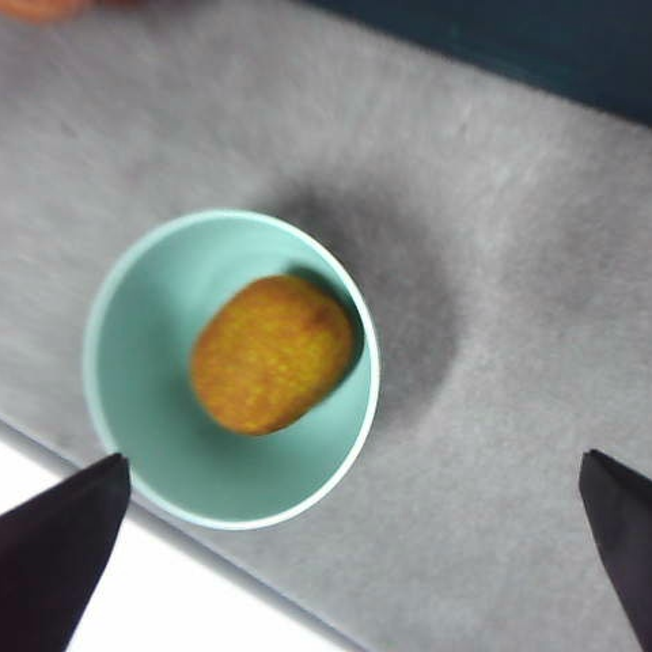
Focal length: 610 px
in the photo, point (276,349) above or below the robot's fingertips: above
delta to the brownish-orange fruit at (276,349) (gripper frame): 3.1 cm left, then 2.2 cm down, then 11.2 cm forward
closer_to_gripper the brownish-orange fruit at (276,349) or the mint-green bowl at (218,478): brownish-orange fruit
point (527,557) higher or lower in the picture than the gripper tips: lower
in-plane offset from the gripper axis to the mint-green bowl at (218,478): 5.7 cm left, then 7.8 cm down
